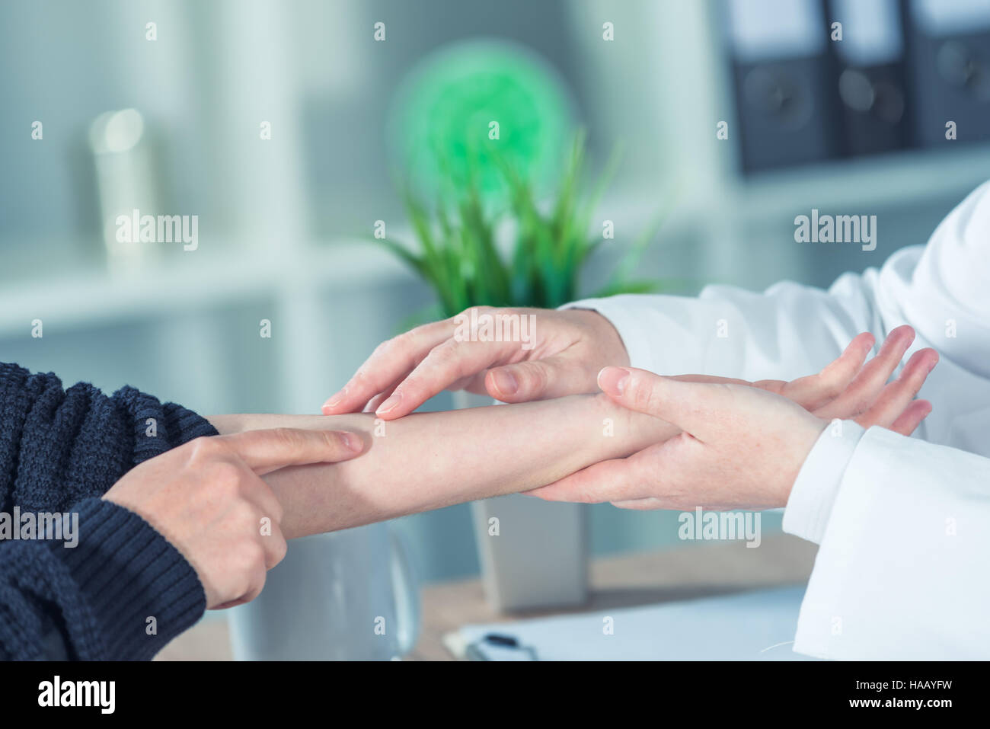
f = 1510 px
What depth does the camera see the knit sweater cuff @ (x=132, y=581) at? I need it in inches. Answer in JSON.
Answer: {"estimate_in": 29.1}
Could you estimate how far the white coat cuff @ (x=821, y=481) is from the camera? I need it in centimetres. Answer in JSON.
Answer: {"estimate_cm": 86.1}
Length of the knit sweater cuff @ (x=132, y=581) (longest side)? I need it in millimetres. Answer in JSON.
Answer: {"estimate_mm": 80}
